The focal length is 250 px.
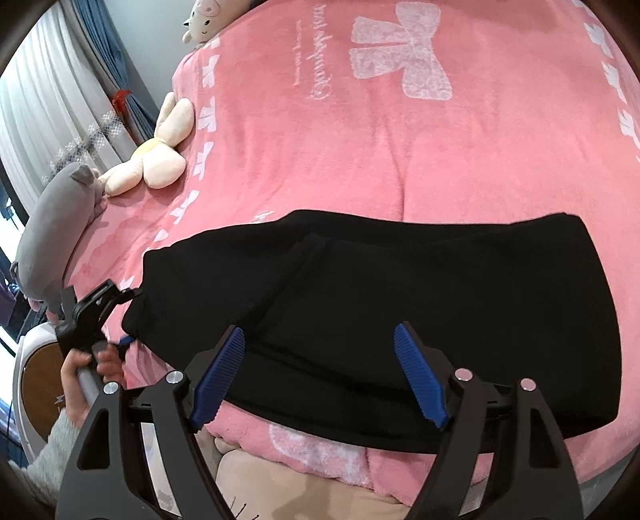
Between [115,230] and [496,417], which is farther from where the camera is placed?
[115,230]

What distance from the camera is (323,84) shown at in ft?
1.46

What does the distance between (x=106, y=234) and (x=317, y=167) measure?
633 millimetres

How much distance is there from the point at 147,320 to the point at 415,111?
0.59 meters

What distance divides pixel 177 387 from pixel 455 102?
53.4 centimetres

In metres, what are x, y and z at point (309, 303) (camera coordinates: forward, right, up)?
(0.212, -0.008, -0.037)

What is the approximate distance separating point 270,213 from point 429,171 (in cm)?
26.1

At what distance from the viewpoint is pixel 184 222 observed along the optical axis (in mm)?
555

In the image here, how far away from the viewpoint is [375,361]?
6.27 inches

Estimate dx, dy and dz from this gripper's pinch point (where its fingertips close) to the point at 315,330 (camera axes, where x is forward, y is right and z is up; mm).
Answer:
(64, -3, -19)

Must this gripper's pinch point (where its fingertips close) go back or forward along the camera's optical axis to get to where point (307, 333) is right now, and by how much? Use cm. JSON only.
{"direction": "forward", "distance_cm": 6.4}

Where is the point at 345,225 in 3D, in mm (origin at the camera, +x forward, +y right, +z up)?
(265, 28, 38)

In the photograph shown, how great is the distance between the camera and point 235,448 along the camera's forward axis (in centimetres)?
20.1

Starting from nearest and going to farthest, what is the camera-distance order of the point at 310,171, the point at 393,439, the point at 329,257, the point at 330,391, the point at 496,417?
the point at 496,417 → the point at 393,439 → the point at 330,391 → the point at 329,257 → the point at 310,171

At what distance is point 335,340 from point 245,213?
0.32m

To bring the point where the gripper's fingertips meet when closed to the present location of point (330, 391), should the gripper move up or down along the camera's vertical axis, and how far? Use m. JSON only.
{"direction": "down", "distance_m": 0.058}

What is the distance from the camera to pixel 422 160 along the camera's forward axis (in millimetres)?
361

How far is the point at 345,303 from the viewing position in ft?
0.66

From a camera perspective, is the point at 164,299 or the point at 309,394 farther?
the point at 164,299

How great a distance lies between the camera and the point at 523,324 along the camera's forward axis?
126 mm

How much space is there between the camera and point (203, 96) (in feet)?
1.92

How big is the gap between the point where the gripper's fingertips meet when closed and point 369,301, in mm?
75

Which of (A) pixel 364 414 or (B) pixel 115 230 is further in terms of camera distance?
(B) pixel 115 230

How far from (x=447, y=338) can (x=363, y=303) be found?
0.239 feet

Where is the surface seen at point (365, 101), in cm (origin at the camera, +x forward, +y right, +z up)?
(42.0, 9.4, 32.3)

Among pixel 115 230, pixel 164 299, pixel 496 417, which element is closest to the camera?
pixel 496 417

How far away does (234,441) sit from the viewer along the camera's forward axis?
18.3 centimetres
